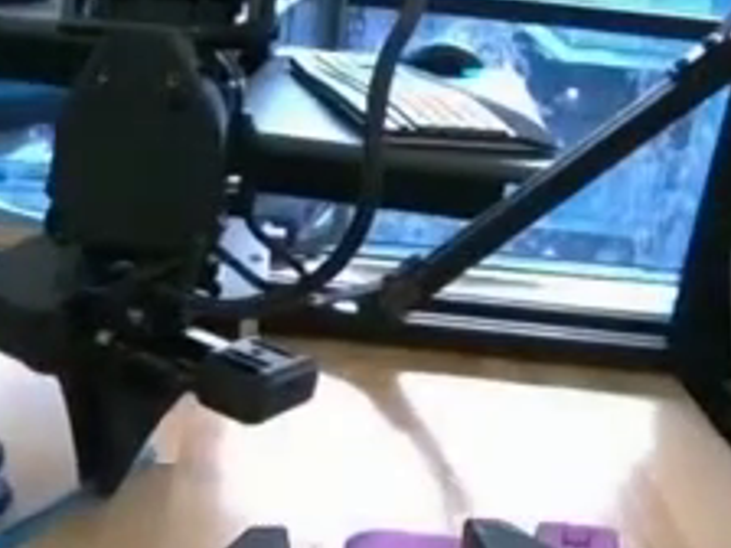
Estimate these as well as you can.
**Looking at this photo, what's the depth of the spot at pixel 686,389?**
755 millimeters.

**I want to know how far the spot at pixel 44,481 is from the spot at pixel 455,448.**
236 millimeters.

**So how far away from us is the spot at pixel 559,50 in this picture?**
3244 millimeters.

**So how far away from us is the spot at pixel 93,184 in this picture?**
387 millimeters.

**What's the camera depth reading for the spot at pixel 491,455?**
617 millimeters.

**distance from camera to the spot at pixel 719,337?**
739 millimeters.

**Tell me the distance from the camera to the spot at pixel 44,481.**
511 millimeters.

